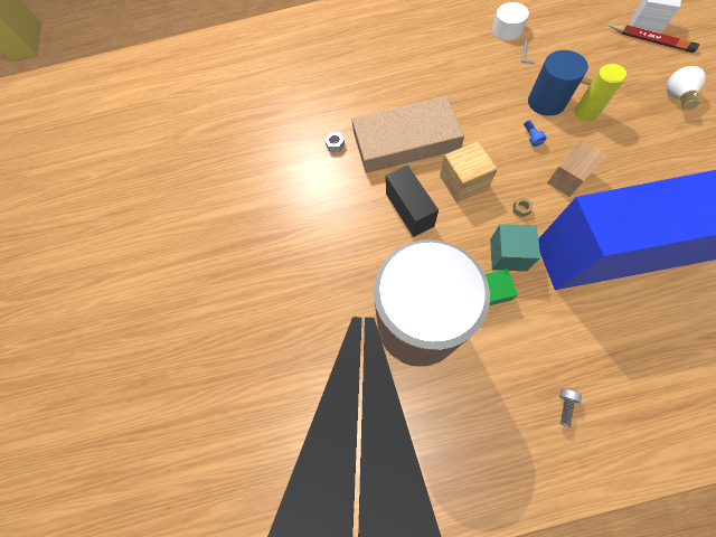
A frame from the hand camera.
Query: For alignment with the bolt near (568,405), would you move the gripper left or right?
Result: Right
Query: For alignment with the nut near (525,205), would you move the gripper left or right?
Result: Right
Query: For alignment with the block near (411,200), would you move the gripper left or right?
Result: Right
Query: For alignment with the can near (429,301), would you move the gripper left or right?
Result: Right
Query: For alignment with the block near (500,286), would you move the gripper left or right?
Result: Right
Query: For alignment with the cube near (468,171), would you move the gripper left or right?
Result: Right
Query: The can near (429,301) — depth? Measure in centimeters.
Result: Around 22.5 cm
